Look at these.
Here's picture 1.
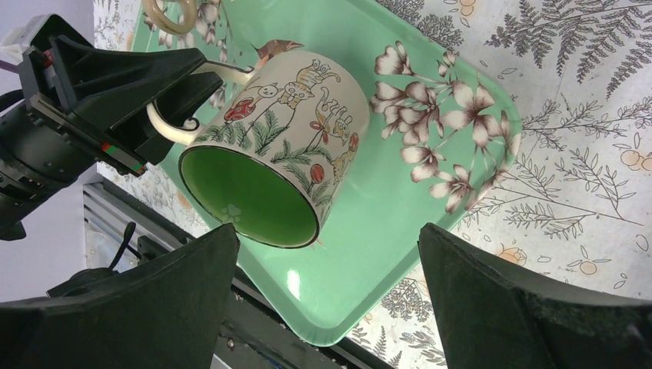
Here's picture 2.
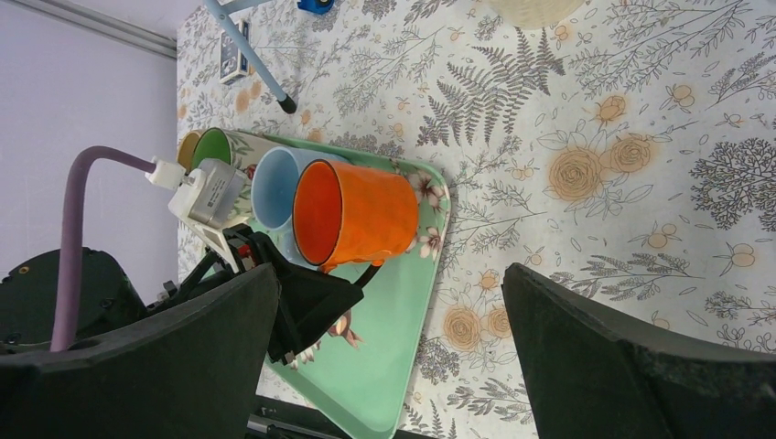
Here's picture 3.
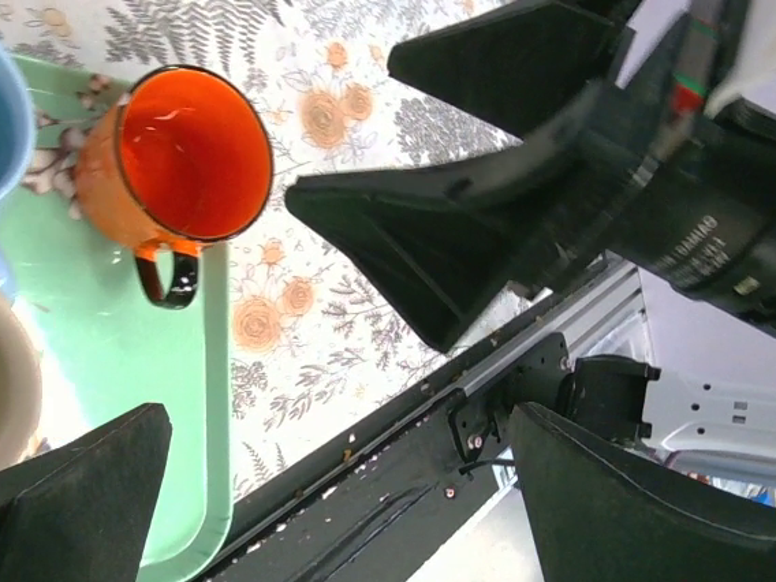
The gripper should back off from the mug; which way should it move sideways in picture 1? right
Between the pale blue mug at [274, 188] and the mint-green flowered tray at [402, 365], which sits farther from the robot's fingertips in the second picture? the pale blue mug
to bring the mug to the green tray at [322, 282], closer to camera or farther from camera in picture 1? farther
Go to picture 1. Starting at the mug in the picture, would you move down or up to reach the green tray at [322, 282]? down
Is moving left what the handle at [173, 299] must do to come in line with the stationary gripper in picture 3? no
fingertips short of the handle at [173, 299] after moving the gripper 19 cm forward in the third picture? no
